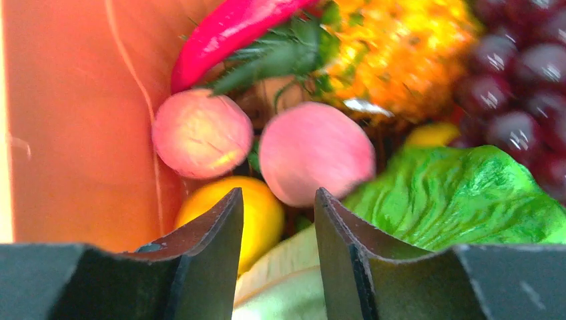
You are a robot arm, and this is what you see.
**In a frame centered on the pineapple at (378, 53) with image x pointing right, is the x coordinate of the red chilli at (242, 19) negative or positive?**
negative

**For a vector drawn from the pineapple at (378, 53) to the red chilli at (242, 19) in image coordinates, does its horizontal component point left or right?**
left

